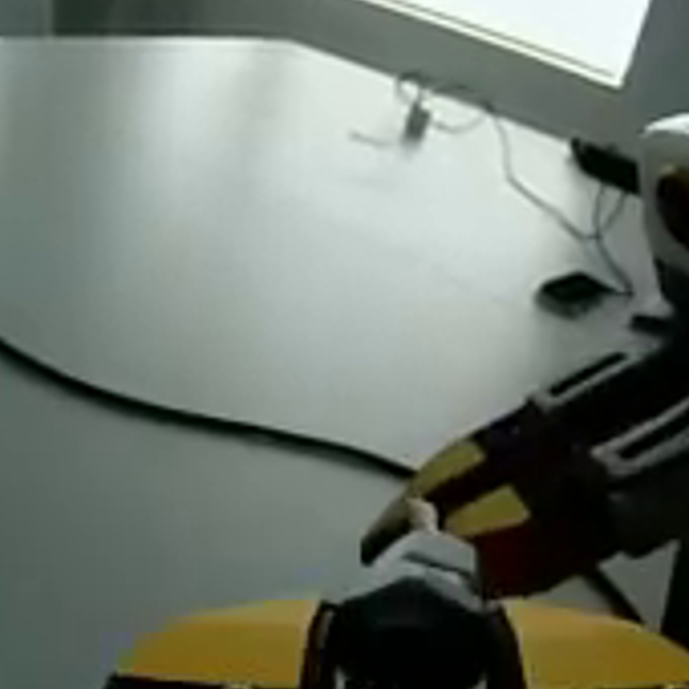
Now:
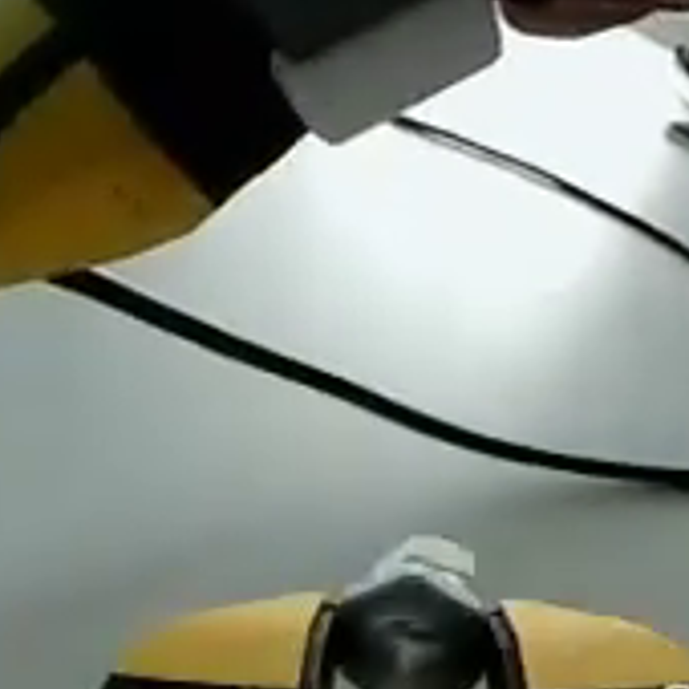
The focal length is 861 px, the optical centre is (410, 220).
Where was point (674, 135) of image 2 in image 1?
[545, 298]
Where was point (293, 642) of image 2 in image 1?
on the gripper
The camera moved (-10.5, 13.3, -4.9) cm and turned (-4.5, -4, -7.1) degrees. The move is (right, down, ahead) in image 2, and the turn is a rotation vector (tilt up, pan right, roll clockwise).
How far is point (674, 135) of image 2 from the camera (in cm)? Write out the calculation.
Same point in image 1: (545, 298)
Lens distortion: too large to triangulate
Estimated depth ~ 97.4 cm
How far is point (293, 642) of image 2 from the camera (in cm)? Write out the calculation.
Same point in image 1: it moves with the camera, so can't triangulate
Estimated depth ~ 9.6 cm
